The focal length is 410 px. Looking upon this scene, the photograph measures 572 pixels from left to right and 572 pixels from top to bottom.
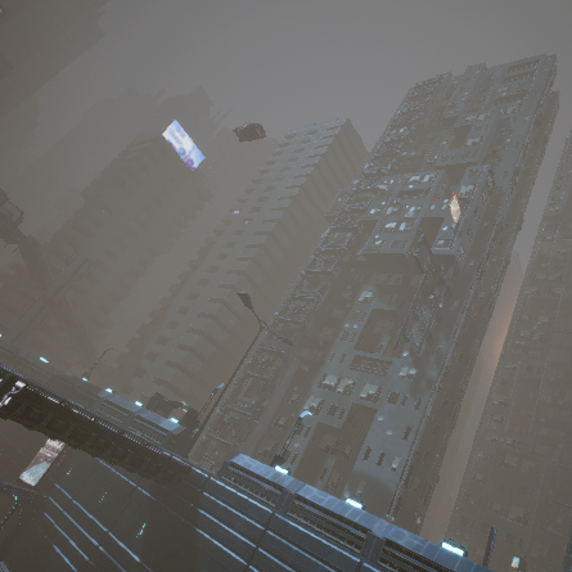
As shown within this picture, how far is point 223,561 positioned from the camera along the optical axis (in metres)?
22.4

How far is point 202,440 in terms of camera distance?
4932 cm

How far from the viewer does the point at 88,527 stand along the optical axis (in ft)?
97.6

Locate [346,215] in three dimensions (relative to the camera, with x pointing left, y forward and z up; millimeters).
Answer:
(-9598, 63564, 10767)

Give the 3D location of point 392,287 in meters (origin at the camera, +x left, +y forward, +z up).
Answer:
(-13.13, 48.92, -0.18)

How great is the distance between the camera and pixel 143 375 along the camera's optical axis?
2560 inches

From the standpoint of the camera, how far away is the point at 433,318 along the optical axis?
132 feet

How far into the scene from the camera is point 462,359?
1745 inches

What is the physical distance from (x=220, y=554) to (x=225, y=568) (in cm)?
87

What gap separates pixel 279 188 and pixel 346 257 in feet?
98.3

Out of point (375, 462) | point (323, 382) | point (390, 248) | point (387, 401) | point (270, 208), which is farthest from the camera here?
point (270, 208)

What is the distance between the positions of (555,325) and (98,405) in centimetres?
6285

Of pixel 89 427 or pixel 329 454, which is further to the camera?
pixel 329 454

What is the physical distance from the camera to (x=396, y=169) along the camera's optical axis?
65.1 m

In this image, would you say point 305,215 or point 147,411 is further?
point 305,215

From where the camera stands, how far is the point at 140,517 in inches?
1103

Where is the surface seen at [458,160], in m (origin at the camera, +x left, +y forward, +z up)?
(-23.95, 55.82, 17.32)

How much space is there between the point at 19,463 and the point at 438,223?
50145mm

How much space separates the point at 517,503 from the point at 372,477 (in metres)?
25.6

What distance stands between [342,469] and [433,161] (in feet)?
150

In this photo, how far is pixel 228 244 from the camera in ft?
259

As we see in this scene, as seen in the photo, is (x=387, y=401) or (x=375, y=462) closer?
(x=375, y=462)

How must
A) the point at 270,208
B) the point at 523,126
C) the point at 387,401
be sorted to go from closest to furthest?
the point at 387,401, the point at 523,126, the point at 270,208
